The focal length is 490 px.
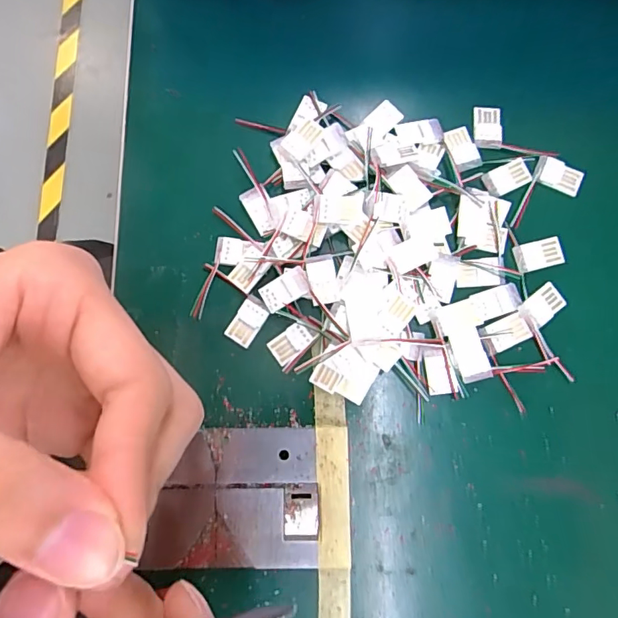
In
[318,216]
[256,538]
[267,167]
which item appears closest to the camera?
[256,538]

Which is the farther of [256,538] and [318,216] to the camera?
[318,216]

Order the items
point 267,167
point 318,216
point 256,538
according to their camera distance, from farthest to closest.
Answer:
point 267,167 > point 318,216 > point 256,538

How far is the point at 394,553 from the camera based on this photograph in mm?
185

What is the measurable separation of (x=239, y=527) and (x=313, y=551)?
0.03 m

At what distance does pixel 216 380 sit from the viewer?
7.83 inches

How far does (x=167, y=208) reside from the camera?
0.22 meters

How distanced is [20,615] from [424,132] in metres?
0.21

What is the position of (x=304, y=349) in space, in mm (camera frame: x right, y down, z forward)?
(-2, 16, 197)

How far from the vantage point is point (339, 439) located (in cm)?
18.4

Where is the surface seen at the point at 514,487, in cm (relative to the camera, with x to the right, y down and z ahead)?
(7.9, 6.9, 18.9)

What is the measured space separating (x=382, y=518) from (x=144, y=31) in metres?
0.24

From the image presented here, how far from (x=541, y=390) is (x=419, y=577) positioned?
86 millimetres

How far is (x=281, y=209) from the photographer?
20.4 centimetres

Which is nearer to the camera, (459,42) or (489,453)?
(489,453)

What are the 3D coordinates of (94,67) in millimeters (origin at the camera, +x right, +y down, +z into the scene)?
(-464, -521, 1058)

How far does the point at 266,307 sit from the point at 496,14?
0.18 meters

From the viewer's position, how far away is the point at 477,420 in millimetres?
194

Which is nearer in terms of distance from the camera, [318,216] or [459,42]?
[318,216]

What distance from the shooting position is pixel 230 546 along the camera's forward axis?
0.18 meters

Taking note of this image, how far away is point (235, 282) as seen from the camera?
0.669 feet

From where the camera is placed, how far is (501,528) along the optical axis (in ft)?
0.61
